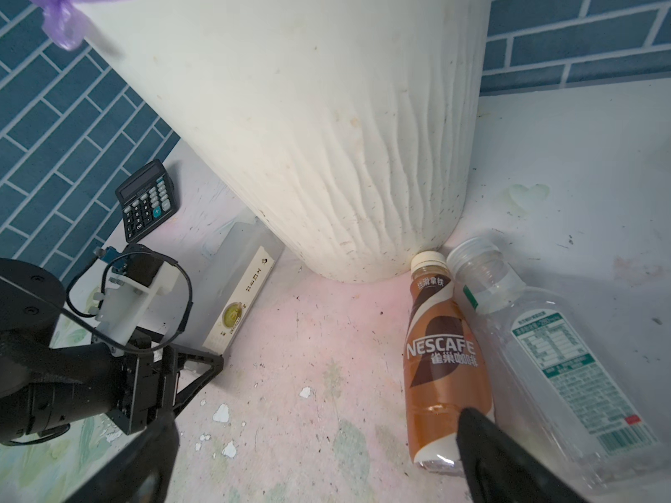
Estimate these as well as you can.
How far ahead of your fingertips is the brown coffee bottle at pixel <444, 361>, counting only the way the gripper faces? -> About 8.3 cm.
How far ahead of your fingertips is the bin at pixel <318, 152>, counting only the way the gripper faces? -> About 11.0 cm.
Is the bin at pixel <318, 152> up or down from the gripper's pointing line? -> Up.
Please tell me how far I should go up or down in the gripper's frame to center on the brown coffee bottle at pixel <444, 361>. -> Down: 5.6 cm.
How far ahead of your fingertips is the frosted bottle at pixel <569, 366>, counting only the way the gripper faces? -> About 6.1 cm.
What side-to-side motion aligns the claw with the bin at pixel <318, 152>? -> Right: 0.5 cm.
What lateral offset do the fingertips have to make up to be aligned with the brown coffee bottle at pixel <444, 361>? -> Right: 9.1 cm.
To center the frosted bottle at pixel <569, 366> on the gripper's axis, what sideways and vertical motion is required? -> Right: 15.3 cm, down: 3.9 cm.
